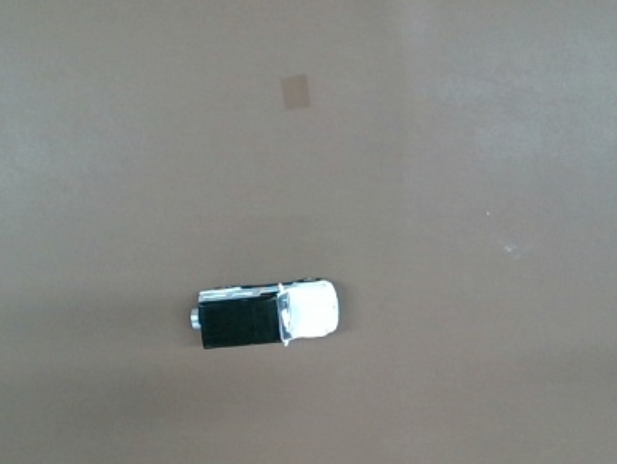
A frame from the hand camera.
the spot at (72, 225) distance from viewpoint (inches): 22.7
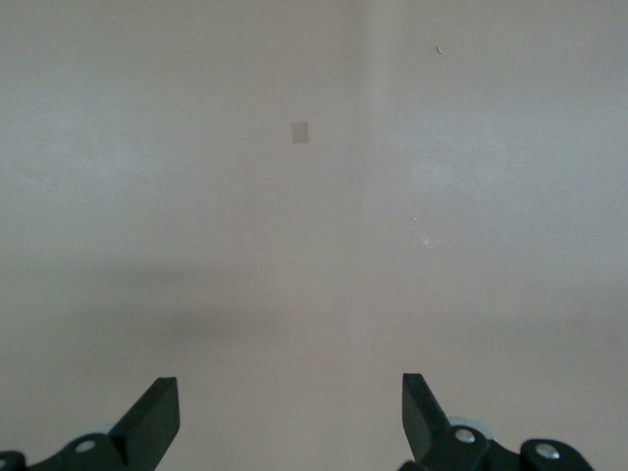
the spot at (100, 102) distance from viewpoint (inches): 21.3
